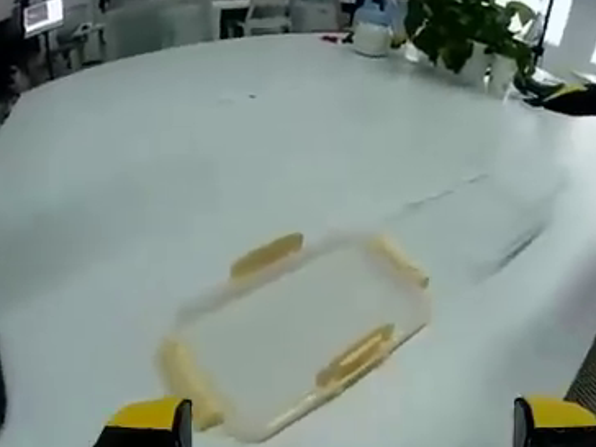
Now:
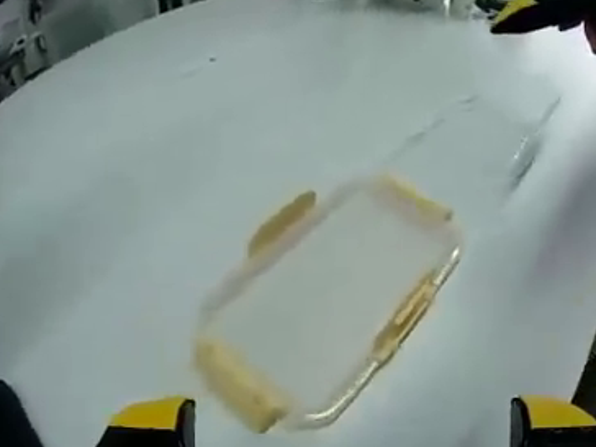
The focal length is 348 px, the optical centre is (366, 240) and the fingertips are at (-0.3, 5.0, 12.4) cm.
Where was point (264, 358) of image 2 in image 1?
[220, 368]
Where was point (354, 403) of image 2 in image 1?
[290, 428]
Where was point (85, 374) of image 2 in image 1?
[64, 343]
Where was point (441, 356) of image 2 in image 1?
[384, 404]
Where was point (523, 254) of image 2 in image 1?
[491, 330]
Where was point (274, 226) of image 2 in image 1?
[258, 258]
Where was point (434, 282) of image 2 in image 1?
[391, 338]
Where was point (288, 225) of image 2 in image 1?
[271, 260]
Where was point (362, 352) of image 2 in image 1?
[310, 385]
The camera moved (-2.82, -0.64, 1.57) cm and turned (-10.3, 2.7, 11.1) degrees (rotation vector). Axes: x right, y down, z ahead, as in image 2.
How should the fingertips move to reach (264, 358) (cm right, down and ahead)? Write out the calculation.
Same point in image 1: (220, 368)
Lens distortion: too large to triangulate
Depth ≈ 19.2 cm
Right of the camera ≈ -6.1 cm
Down from the camera ≈ 7.0 cm
From the fingertips = (right, down, depth) − fingertips = (-6.1, 7.0, 19.2) − (-0.3, 5.0, 12.4) = (-5.8, 2.0, 6.8) cm
Is that point where the fingertips would close? no
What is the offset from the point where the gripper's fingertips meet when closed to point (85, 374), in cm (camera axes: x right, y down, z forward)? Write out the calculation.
Same point in image 1: (64, 343)
Lens distortion: too large to triangulate
Depth ≈ 16.5 cm
Right of the camera ≈ -19.1 cm
Down from the camera ≈ 9.1 cm
From the fingertips = (right, down, depth) − fingertips = (-19.1, 9.1, 16.5) − (-0.3, 5.0, 12.4) = (-18.8, 4.1, 4.1) cm
Is that point where the fingertips would close? no
